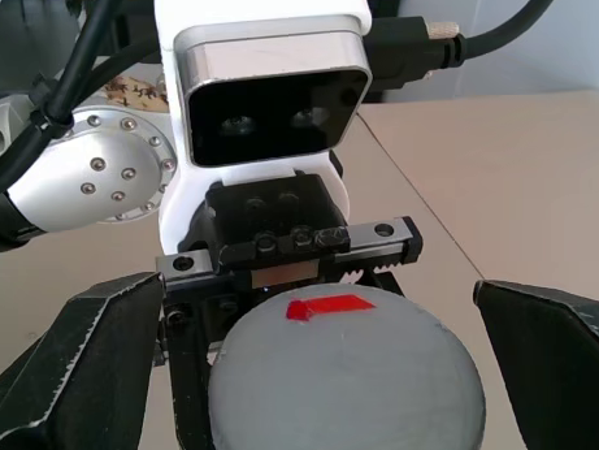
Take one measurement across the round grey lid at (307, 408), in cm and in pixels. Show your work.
Actual size ≈ 4.5 cm
Opposite edges: (211, 410), (484, 406)
Size in the image = √((484 - 211)² + (410 - 406)²) = 273 px
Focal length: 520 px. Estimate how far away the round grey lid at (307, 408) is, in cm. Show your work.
Depth = focal length × actual size / size in the image = 520 × 4.5 / 273 = 8.6 cm
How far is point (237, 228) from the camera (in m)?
0.14
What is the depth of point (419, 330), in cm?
9.5
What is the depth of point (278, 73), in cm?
10.7
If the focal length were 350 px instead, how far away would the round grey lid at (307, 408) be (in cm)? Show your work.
Depth = focal length × actual size / size in the image = 350 × 4.5 / 273 = 5.8 cm
